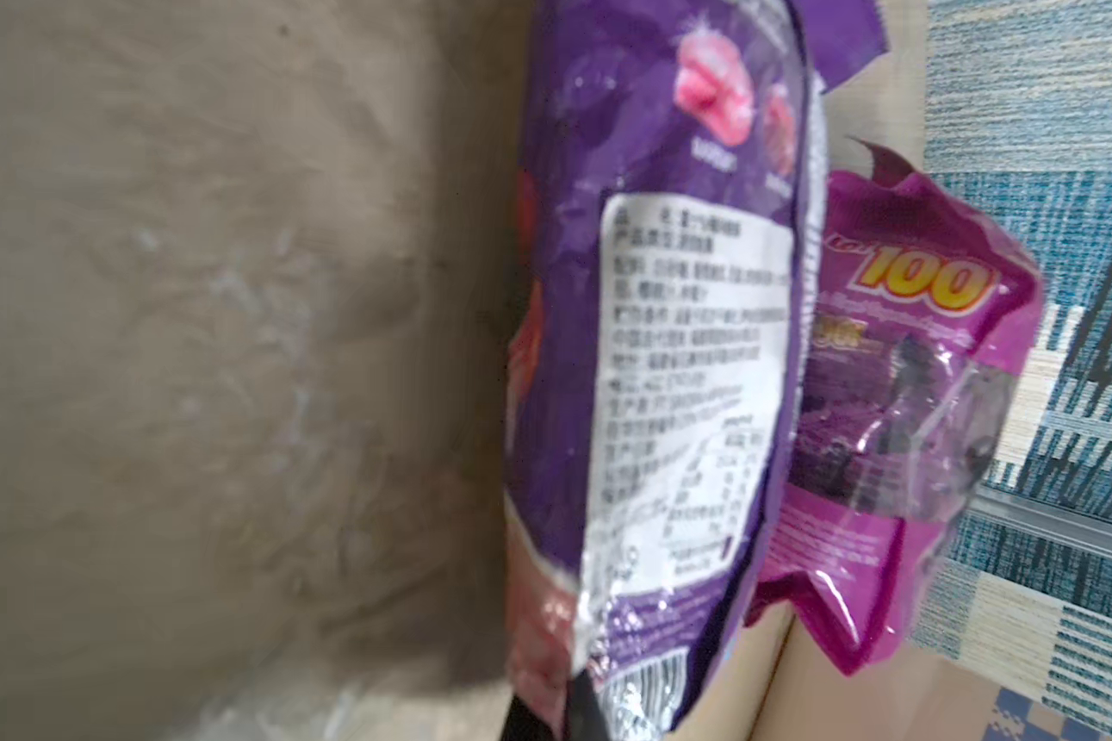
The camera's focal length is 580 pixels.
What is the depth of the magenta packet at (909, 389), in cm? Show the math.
Real span ≈ 13.3 cm
Opposite edges: (859, 667), (945, 193)
Apparent span = √((945 − 859)² + (667 − 193)²) = 482 px
Depth = focal length × real span / apparent span = 580 × 13.3 / 482 = 16.0 cm
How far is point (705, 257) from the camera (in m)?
0.079
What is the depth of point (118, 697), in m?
0.064
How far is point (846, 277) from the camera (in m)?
0.172
